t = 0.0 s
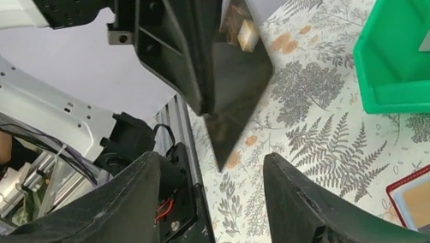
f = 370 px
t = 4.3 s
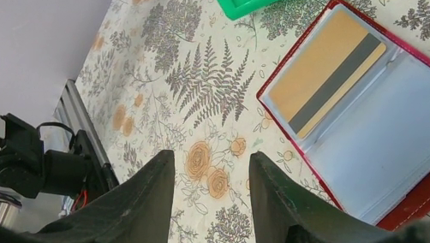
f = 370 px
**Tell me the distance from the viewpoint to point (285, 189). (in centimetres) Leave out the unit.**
10.0

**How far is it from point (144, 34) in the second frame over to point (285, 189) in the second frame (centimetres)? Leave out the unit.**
49.4

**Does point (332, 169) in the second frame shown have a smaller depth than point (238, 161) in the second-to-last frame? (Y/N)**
Y

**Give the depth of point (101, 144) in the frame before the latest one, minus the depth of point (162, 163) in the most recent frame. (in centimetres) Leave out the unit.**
38.2

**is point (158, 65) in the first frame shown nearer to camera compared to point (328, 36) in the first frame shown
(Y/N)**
Y

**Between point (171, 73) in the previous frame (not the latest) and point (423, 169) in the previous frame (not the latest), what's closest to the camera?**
point (171, 73) in the previous frame (not the latest)

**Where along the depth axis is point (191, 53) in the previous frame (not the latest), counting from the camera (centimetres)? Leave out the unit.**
20.6

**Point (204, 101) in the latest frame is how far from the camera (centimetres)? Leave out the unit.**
39.1

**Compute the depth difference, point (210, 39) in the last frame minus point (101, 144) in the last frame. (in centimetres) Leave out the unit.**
-15.9

